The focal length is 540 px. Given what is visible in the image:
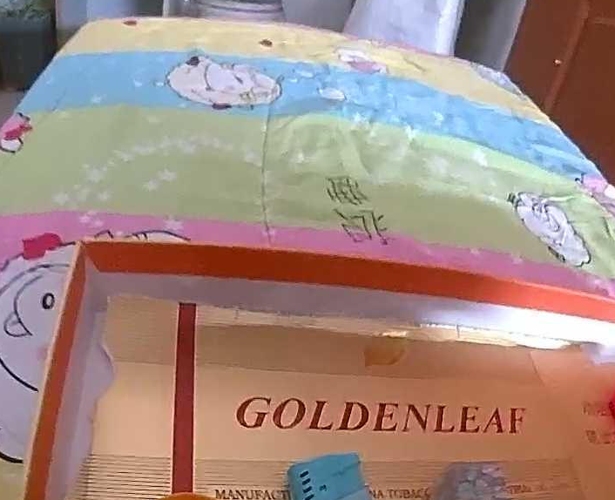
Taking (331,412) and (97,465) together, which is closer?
(97,465)

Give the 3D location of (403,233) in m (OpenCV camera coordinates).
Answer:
(0.049, -0.010, 0.273)

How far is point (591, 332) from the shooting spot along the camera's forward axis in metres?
0.228

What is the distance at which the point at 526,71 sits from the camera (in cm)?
99.4

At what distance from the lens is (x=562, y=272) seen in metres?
0.291

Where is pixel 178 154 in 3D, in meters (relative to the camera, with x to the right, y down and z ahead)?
(-0.070, -0.055, 0.294)

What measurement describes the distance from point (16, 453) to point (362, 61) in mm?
464

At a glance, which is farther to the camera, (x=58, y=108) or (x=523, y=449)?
(x=58, y=108)

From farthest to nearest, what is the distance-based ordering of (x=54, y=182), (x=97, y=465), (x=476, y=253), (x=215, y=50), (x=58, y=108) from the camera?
1. (x=215, y=50)
2. (x=58, y=108)
3. (x=476, y=253)
4. (x=54, y=182)
5. (x=97, y=465)

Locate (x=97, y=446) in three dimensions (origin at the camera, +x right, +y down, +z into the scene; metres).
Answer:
(-0.062, 0.058, 0.144)

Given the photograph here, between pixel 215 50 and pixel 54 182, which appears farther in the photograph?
pixel 215 50

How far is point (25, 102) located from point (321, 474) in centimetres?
33.1

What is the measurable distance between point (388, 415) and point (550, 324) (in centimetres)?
9.7

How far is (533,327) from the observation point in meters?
0.222

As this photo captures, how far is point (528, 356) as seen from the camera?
0.220m

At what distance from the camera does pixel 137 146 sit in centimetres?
29.5

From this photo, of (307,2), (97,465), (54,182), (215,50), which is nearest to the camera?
(97,465)

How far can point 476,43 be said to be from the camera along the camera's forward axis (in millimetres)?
1411

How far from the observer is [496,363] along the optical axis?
211 mm

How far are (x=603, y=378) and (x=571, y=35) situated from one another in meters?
0.859

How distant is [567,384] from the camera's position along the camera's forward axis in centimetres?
21.4

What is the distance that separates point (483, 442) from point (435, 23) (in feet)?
4.528

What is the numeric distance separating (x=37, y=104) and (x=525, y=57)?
0.961 metres
